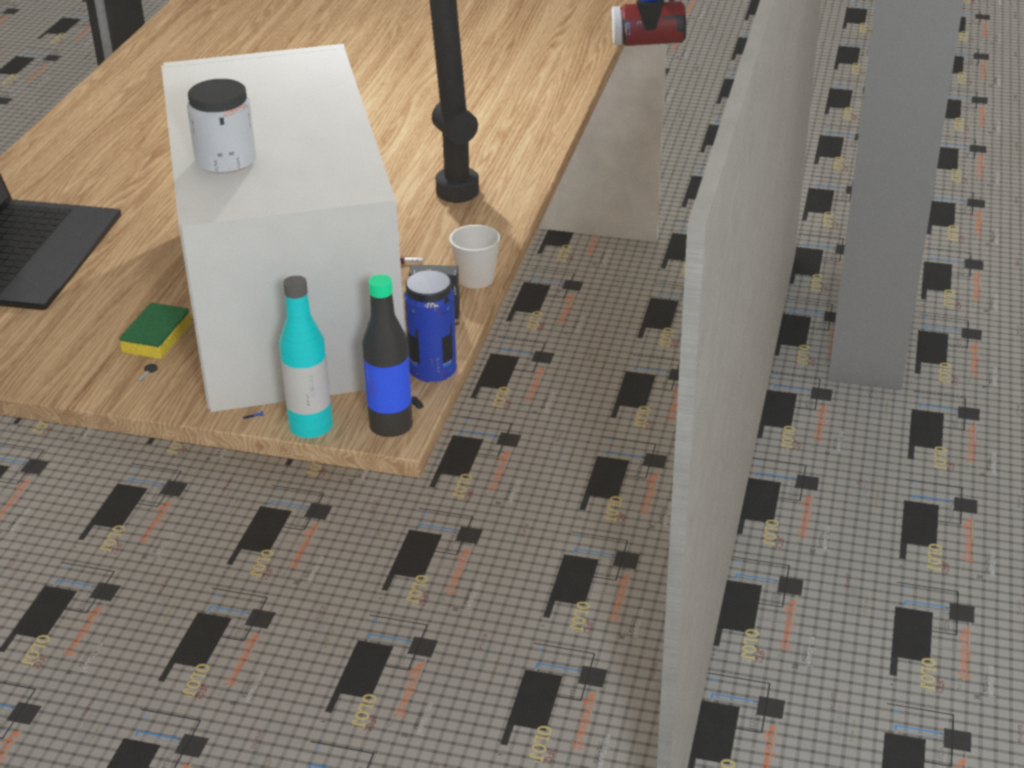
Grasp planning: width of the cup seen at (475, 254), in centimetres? 7 cm
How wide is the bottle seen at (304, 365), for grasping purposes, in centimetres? 6 cm
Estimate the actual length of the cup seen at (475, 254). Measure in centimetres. 10 cm
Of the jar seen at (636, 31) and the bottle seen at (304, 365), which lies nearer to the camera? The bottle
